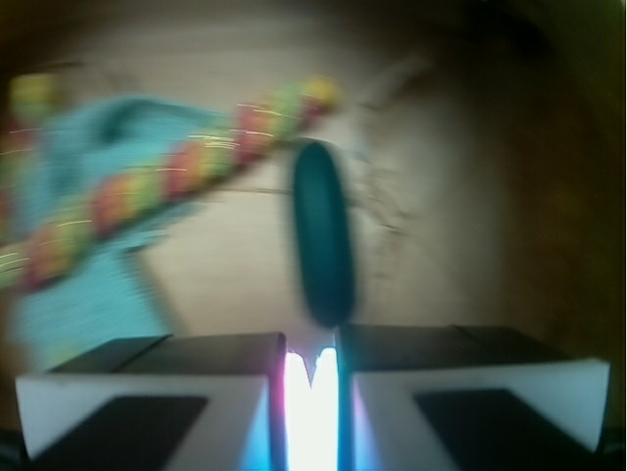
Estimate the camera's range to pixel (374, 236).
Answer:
Depth: 13 centimeters.
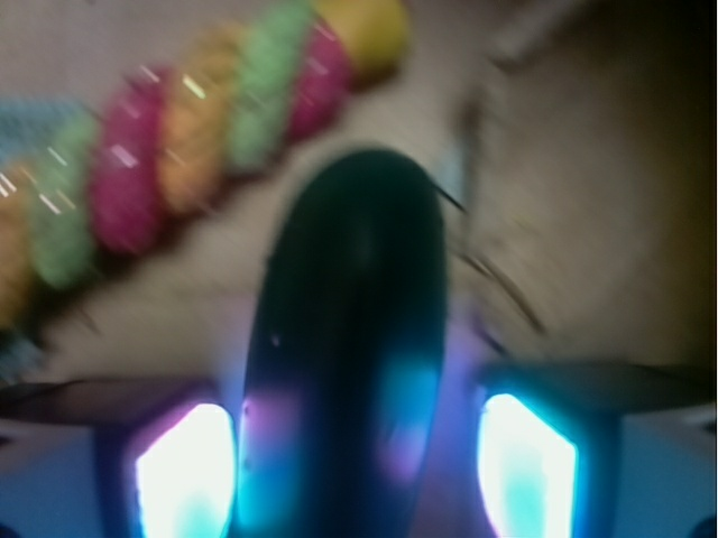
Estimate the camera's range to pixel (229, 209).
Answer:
Depth: 6 centimeters.
